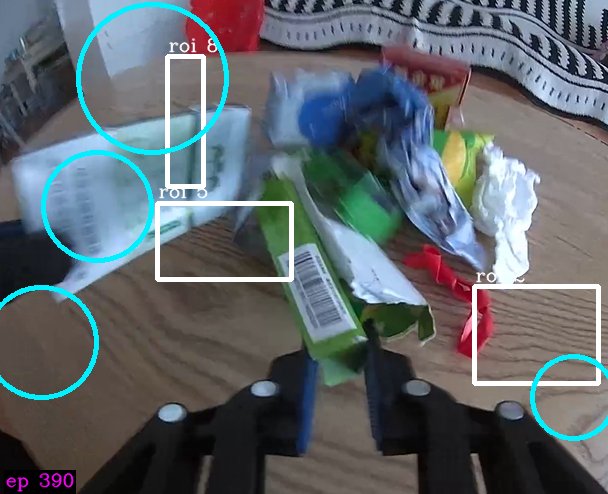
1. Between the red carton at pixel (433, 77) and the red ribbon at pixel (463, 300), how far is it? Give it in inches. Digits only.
5.2
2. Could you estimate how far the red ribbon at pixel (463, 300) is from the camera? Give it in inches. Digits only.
5.7
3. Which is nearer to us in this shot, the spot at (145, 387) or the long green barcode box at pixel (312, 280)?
long green barcode box at pixel (312, 280)
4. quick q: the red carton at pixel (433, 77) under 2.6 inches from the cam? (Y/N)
N
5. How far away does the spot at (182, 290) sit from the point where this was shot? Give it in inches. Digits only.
6.5
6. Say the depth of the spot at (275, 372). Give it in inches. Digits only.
3.4
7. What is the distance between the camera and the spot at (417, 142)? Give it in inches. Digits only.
4.8
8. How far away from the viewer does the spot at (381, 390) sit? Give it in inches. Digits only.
2.9
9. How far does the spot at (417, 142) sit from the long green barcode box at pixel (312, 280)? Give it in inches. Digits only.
3.0
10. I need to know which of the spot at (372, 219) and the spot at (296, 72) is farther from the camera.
spot at (296, 72)
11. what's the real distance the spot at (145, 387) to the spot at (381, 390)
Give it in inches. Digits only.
5.0
